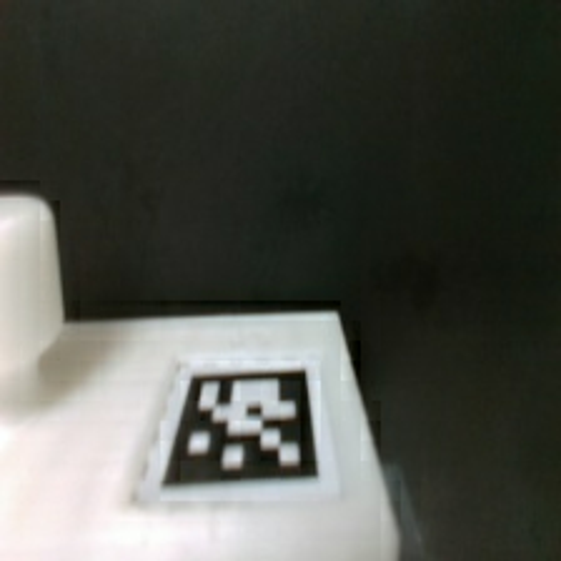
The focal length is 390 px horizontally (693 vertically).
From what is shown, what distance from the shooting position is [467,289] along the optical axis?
8.8cm

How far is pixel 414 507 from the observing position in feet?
0.32

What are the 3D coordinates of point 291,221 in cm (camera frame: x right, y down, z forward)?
(0.2, -0.7, 8.6)

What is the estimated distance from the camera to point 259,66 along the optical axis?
0.08 meters

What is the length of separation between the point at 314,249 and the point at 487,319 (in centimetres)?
4.0

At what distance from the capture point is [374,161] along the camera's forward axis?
0.276 ft

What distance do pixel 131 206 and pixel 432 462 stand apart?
0.08 meters

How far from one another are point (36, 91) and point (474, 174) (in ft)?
0.30

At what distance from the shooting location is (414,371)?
3.59 inches

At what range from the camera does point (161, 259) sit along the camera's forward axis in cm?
8.7

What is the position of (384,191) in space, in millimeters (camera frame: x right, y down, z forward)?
(21, -10, 85)

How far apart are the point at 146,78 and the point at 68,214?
24 millimetres

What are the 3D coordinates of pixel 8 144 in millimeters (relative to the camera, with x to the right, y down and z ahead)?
(-58, -16, 83)

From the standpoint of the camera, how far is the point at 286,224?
0.282 feet

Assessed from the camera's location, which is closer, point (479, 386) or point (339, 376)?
point (339, 376)

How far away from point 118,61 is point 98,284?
0.090 ft

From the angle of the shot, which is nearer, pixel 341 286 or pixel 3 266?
pixel 3 266

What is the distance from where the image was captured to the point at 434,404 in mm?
92

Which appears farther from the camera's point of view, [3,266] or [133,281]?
[133,281]

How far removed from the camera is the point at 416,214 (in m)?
0.09

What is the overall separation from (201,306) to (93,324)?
0.075 feet
